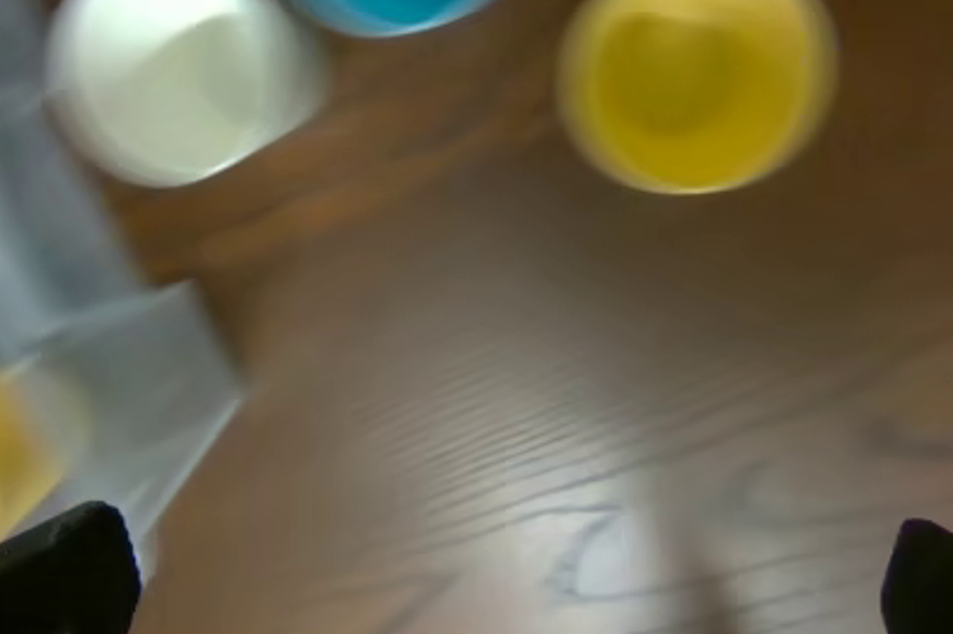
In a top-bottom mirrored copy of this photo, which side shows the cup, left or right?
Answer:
left
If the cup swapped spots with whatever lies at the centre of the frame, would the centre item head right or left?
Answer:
left
